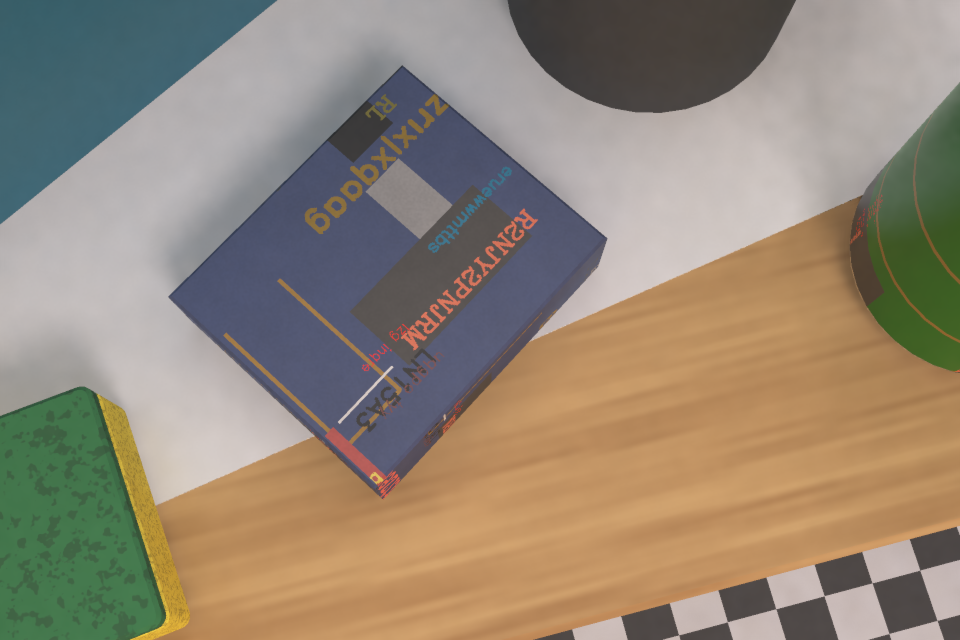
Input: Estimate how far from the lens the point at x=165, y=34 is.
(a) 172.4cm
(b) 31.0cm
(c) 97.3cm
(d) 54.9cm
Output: b
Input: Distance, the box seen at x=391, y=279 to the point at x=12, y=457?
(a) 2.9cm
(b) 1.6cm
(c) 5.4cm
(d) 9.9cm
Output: d
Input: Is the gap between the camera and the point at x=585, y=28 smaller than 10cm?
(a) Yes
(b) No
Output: b
